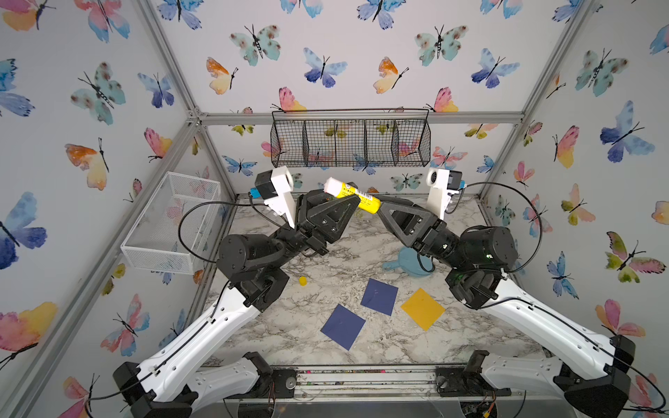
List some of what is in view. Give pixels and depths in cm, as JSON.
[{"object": "left navy envelope", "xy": [343, 325], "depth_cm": 86.8}]
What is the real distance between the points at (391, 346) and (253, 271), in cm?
58.9
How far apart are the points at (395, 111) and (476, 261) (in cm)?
71.6
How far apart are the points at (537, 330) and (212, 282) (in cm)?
96.6
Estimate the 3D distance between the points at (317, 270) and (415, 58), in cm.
79.1
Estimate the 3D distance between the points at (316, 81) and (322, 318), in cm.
79.4
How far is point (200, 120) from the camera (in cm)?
94.8
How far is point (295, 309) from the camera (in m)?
0.896
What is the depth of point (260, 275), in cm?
42.3
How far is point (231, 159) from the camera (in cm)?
111.6
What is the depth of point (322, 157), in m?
1.127
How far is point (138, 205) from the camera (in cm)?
66.2
